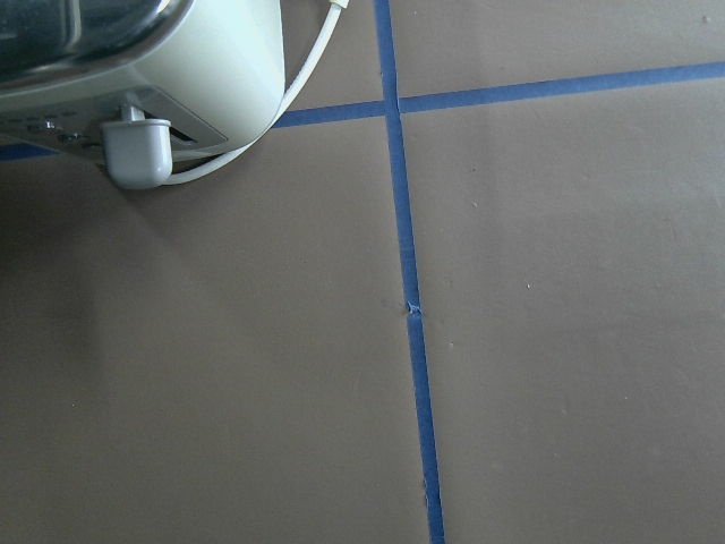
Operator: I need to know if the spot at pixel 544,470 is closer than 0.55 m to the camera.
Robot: Yes
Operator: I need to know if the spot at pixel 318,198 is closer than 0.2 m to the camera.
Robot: No
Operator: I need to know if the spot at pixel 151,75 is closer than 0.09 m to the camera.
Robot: No
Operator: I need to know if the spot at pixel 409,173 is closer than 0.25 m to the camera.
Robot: No
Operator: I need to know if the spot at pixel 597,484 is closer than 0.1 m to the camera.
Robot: No
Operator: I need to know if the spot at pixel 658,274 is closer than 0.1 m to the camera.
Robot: No
